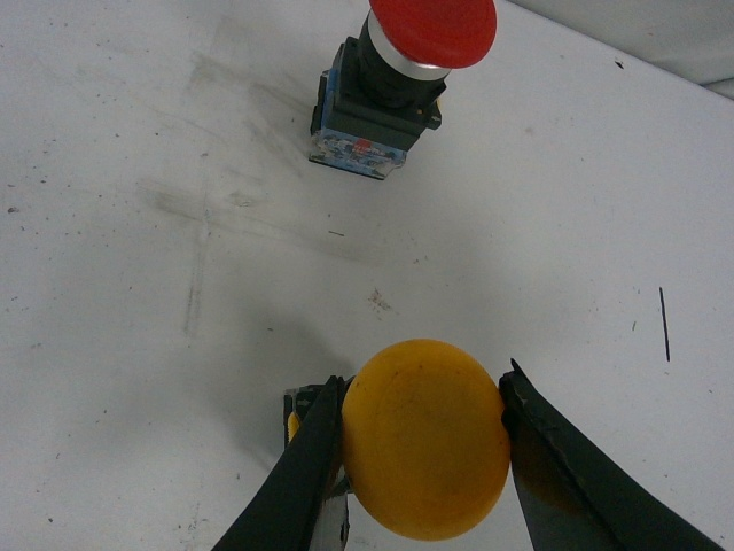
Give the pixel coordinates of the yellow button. x=423, y=442
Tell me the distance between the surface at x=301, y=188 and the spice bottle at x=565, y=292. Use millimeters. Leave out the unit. spice bottle not found
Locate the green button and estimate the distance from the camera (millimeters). not in the image
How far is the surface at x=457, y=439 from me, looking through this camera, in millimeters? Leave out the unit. 88
